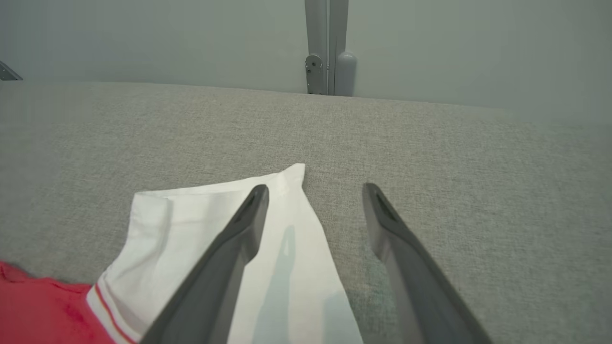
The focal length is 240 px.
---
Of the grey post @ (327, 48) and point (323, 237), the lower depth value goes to point (323, 237).
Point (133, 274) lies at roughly 13.9 centimetres from the camera.
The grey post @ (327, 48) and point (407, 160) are 36.2 centimetres apart.
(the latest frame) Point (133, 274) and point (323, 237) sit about 11.9 centimetres from each other.
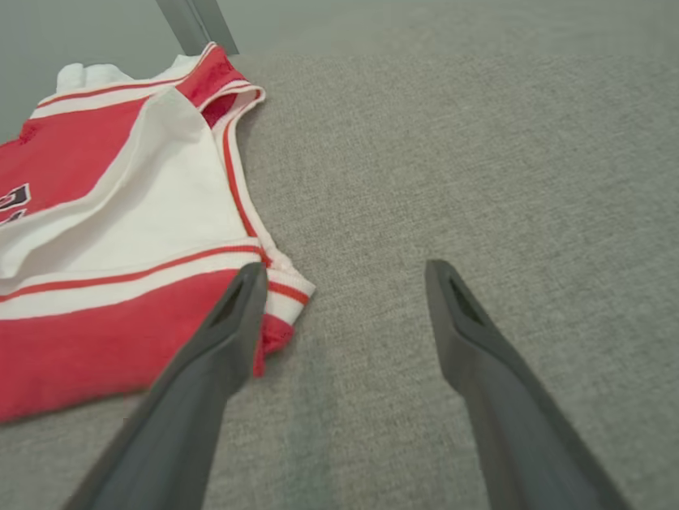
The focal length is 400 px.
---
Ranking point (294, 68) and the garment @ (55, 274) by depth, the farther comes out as point (294, 68).
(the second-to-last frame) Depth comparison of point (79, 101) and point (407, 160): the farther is point (79, 101).
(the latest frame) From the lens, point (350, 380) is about 12.2 centimetres away.
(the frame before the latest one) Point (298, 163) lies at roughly 18.8 centimetres from the camera.
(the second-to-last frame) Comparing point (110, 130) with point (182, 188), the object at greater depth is point (110, 130).
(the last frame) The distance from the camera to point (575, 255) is 12.9 centimetres.
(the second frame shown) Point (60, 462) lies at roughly 12.5 centimetres from the camera.
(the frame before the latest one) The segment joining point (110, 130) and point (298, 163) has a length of 18.4 centimetres.
